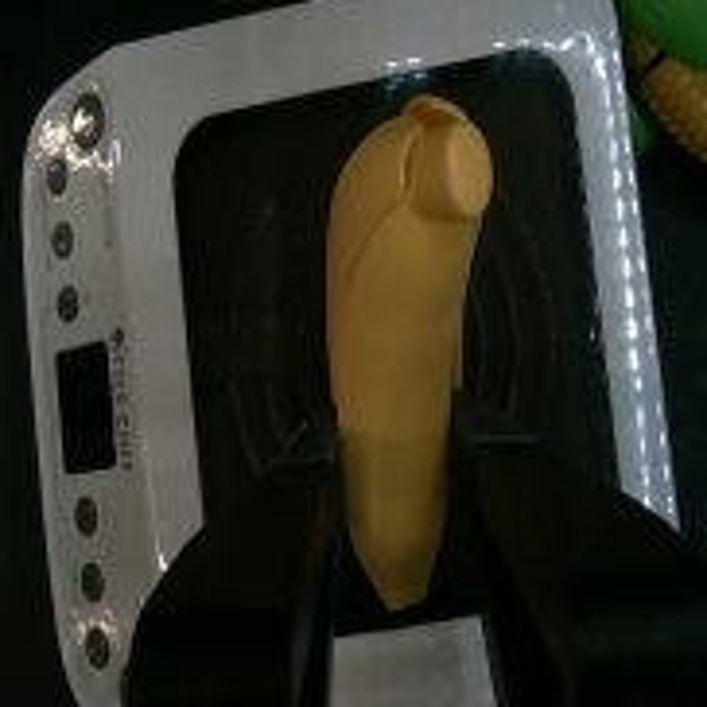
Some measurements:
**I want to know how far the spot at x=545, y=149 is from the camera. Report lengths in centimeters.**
approx. 16.6 centimeters

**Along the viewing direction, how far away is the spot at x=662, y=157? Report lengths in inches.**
approx. 7.2 inches

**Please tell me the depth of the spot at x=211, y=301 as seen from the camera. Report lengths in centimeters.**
approx. 17.9 centimeters

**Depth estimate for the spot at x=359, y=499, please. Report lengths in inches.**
approx. 5.2 inches

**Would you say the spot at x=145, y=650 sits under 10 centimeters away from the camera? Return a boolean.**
true

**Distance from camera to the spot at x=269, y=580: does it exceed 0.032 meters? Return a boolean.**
true

